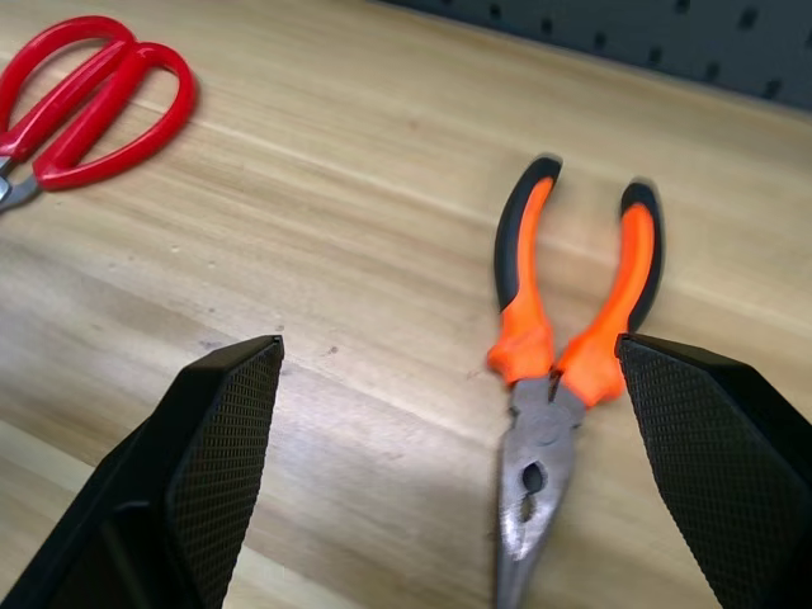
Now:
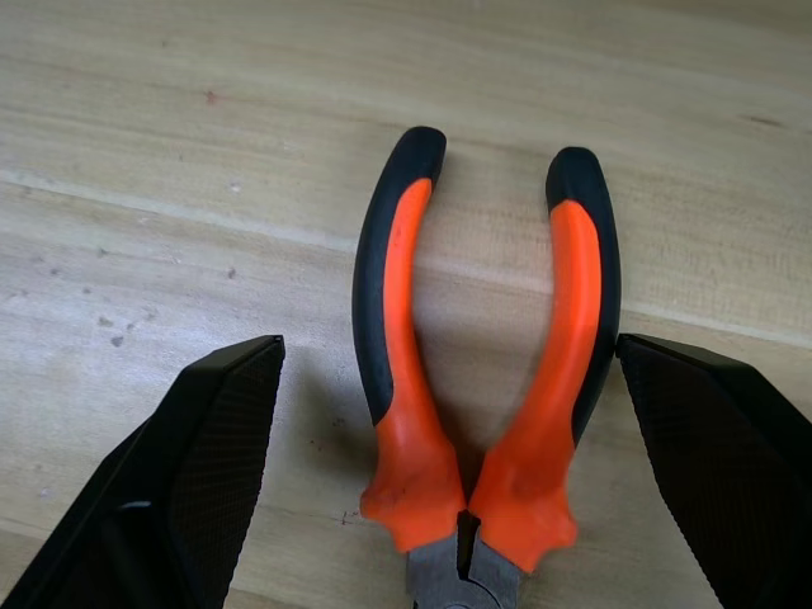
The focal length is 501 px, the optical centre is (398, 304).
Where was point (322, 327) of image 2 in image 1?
[470, 263]
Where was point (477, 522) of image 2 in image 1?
[561, 373]
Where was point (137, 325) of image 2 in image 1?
[354, 243]
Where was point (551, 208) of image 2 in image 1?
[623, 213]
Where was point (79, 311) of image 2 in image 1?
[320, 230]
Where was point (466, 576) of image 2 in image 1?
[551, 402]
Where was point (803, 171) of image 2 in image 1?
[799, 221]
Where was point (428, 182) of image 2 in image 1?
[550, 180]
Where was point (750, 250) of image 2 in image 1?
[757, 263]
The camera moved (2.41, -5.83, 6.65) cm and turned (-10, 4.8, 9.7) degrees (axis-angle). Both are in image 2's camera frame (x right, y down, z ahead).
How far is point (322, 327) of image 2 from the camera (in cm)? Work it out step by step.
In image 1: (470, 263)
Lens distortion: small
Without the rotation = (470, 263) rotated by (10, -4.8, -9.7) degrees = (414, 165)
Disparity in y = 165 - 327 = -162 px
Pixels from centre = 165 - 304 = -139 px
Depth = (focal length * move down - pixels from centre * move ahead) / disparity = (501 * (-5.83) - (-139) * 6.65) / (-162) = (-2920.83 - (-924.35)) / (-162) = -1996.48 / (-162) = 12.3 cm
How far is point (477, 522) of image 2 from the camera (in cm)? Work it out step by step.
In image 1: (561, 373)
Lens distortion: small
Without the rotation = (561, 373) rotated by (10, -4.8, -9.7) degrees = (517, 261)
Disparity in y = 261 - 522 = -261 px
Pixels from centre = 261 - 304 = -43 px
Depth = (focal length * move down - pixels from centre * move ahead) / disparity = (501 * (-5.83) - (-43) * 6.65) / (-261) = (-2920.83 - (-285.95)) / (-261) = -2634.88 / (-261) = 10.1 cm
